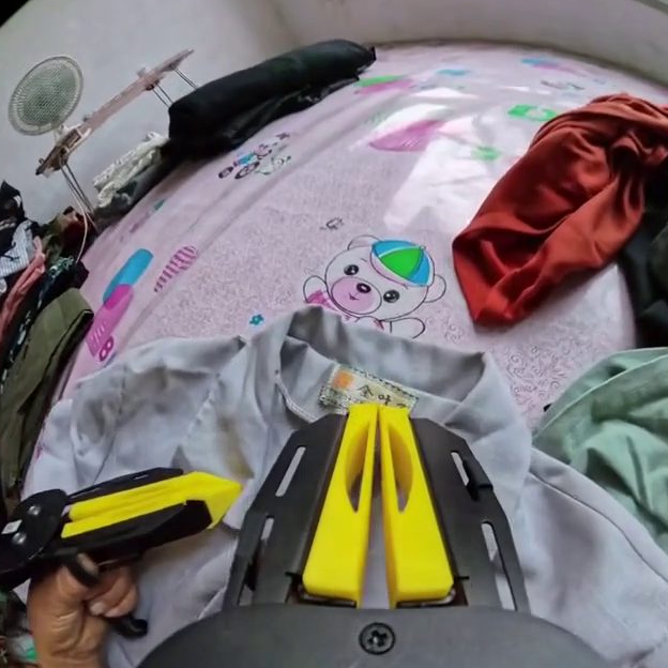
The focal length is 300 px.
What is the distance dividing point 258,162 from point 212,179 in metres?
0.118

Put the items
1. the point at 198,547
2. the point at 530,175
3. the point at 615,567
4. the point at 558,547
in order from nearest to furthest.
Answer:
1. the point at 615,567
2. the point at 558,547
3. the point at 198,547
4. the point at 530,175

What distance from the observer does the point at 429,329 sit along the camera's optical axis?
7.82 inches

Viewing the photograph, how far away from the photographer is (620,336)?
146 millimetres

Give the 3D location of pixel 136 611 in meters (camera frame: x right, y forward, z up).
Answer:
(-0.181, 0.149, -0.214)

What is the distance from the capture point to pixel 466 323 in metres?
0.191

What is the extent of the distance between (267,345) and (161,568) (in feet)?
0.633

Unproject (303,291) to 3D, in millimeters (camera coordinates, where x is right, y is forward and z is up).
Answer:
(-26, 261, 37)

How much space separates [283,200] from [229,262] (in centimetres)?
10.8

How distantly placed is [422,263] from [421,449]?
0.180 m

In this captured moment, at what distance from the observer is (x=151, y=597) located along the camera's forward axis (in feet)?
0.503

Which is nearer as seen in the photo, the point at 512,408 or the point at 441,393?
the point at 512,408

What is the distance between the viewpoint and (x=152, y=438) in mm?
222

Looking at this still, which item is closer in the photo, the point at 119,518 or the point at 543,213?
the point at 119,518

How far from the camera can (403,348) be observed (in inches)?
7.20

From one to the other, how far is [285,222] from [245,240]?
51 mm

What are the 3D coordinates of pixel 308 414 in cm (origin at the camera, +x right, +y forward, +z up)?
(-1.6, 17.9, -4.8)

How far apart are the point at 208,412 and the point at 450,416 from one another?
16.7cm

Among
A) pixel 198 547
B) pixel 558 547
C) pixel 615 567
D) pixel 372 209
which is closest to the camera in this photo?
pixel 615 567

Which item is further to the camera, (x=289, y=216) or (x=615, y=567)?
(x=289, y=216)

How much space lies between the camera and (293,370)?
0.203 m

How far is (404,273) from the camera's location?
0.235m

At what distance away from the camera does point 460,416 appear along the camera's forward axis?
12.4 cm
